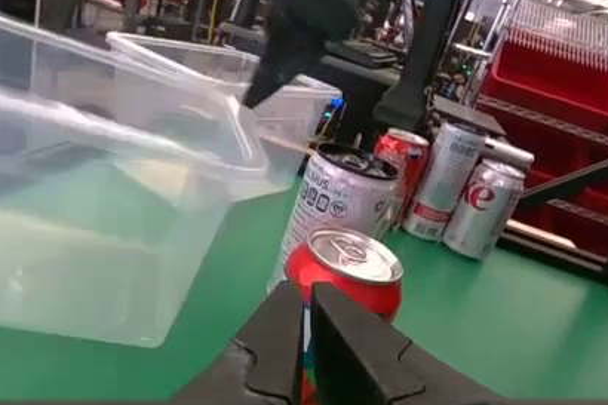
If the soda can seen at (x=494, y=187) slides left in the image, does the sideways gap between it and the silver can seen at (x=350, y=181) get smaller?
Options: no | yes
yes
Subtracting the camera distance of the red can seen at (x=340, y=257) from that of the silver-and-red can seen at (x=402, y=147), is the result positive or negative?
Options: negative | positive
positive
Would shifting the soda can seen at (x=494, y=187) to the left, in the camera's view, reduce its clearance from the red can seen at (x=340, y=257)?
Options: yes | no
yes
A rangefinder aimed at the silver can seen at (x=350, y=181) accidentally measured the silver-and-red can seen at (x=402, y=147) instead. Is the resulting reading for the silver can seen at (x=350, y=181) too high or too low?
Options: too high | too low
too high
